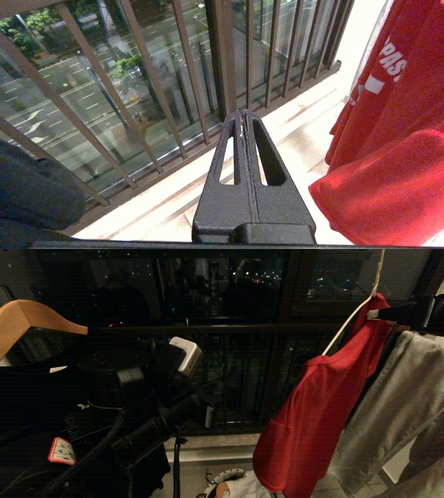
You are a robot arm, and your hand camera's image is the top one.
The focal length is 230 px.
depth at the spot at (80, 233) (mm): 915
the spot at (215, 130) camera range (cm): 111.5
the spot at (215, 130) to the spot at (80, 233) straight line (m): 0.714
